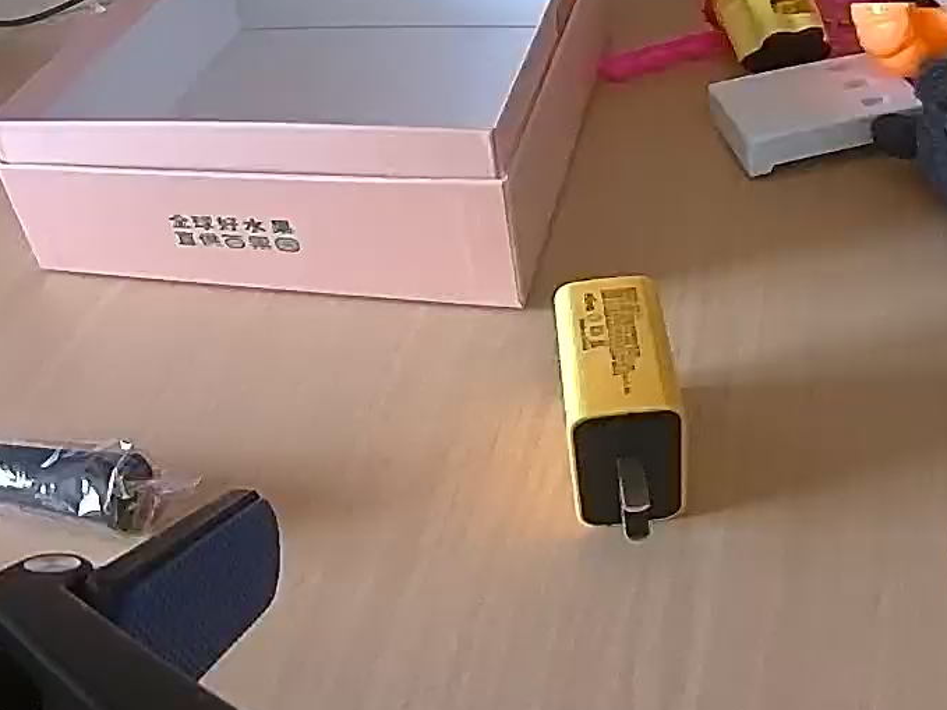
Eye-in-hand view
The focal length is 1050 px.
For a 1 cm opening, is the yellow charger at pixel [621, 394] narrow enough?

No

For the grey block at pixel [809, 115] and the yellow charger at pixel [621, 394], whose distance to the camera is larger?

The grey block

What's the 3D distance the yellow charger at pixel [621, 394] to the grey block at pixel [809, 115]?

Approx. 18.1 cm

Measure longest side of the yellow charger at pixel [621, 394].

Approx. 7.0 cm

